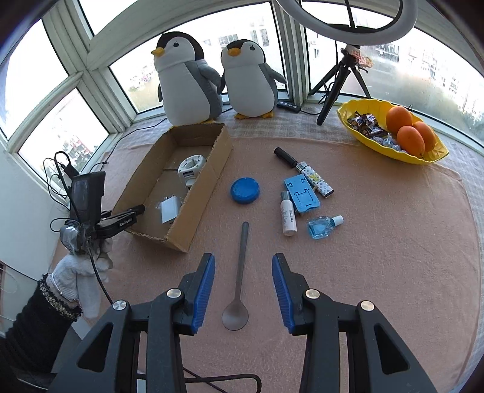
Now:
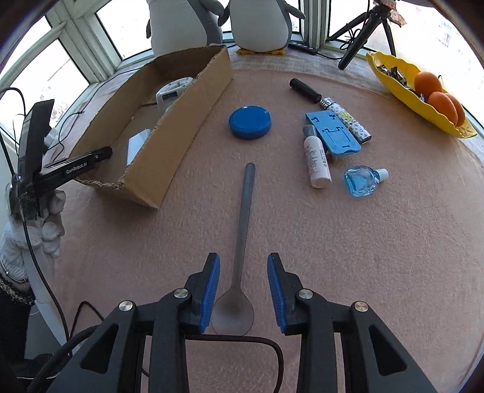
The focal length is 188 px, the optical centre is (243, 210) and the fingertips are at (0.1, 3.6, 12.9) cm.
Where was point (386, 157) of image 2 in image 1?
[346, 204]
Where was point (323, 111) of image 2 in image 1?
[297, 175]
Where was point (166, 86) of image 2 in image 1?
[184, 162]
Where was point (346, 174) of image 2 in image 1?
[308, 225]
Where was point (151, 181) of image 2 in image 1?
[182, 236]
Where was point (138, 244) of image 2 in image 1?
[173, 276]
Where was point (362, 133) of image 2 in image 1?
[325, 190]
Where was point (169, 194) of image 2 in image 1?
[193, 243]
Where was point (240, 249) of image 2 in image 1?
[239, 276]
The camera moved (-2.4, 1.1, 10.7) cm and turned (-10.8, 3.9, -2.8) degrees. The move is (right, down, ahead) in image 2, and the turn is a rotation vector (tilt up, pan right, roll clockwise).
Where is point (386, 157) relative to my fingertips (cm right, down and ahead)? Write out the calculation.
Same point in image 1: (346, 204)
Lens distortion: too large to triangulate
Depth ≈ 17.3 cm
Right of the camera ≈ 17.5 cm
Down from the camera ≈ -6.5 cm
Offset = (right, down, depth) - fingertips = (17.5, -6.5, 17.3) - (0.1, 3.6, 12.9) = (17.4, -10.1, 4.4) cm
Would closing now pinch that exact spot? no
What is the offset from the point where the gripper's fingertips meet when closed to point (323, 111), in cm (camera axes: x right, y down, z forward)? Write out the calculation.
Same point in image 1: (297, 175)
Lens distortion: too large to triangulate
Depth ≈ 19.7 cm
Right of the camera ≈ 10.1 cm
Down from the camera ≈ -12.6 cm
Offset = (right, down, depth) - fingertips = (10.1, -12.6, 19.7) - (0.1, 3.6, 12.9) = (10.0, -16.2, 6.8) cm
Would closing now pinch that exact spot? no
